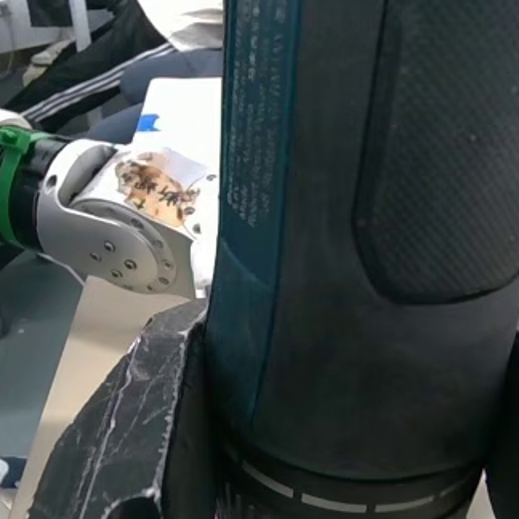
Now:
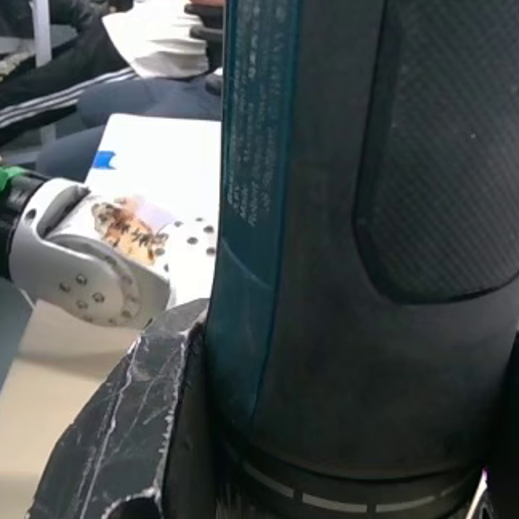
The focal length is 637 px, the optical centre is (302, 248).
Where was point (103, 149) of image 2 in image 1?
[145, 113]
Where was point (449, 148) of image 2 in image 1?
on the gripper
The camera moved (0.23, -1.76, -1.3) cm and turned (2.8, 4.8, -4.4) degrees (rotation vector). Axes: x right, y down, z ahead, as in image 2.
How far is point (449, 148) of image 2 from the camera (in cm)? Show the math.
Match in image 1: it moves with the camera, so can't triangulate
Estimated depth ~ 5.8 cm
